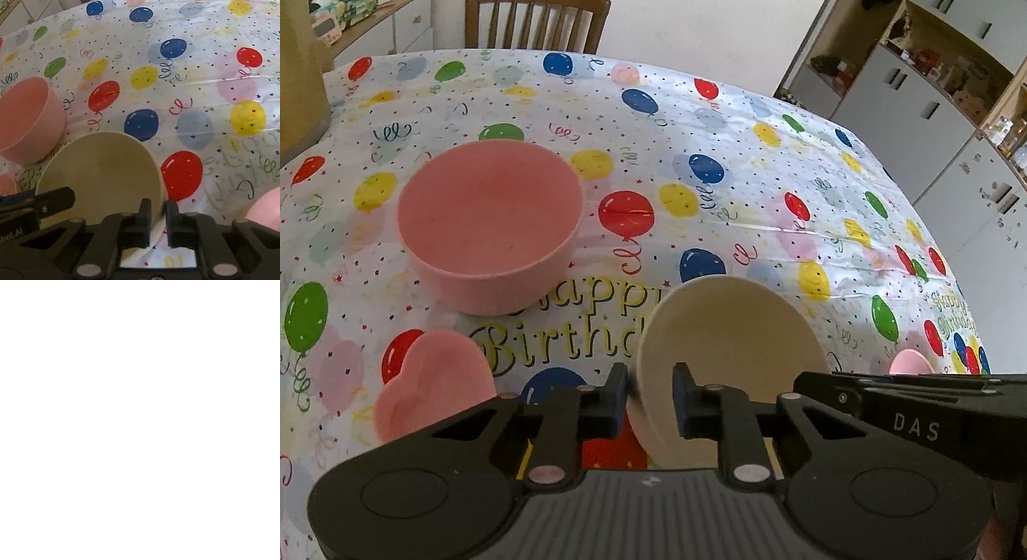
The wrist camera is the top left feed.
Measured in 3D, the distance from pixel (199,108) to the white birthday cloth @ (225,41) is 0.130 meters.
The camera is separated from pixel (199,108) by 0.249 meters.
Relative to pixel (171,230), pixel (230,37) is further back by 0.205 meters.
The distance separating pixel (230,37) and pixel (102,103) is roughly 0.207 meters.
The distance between the lens and pixel (178,54) is 0.303 meters.
The Euclidean distance from pixel (66,27) to pixel (178,54) measures 0.280 meters.
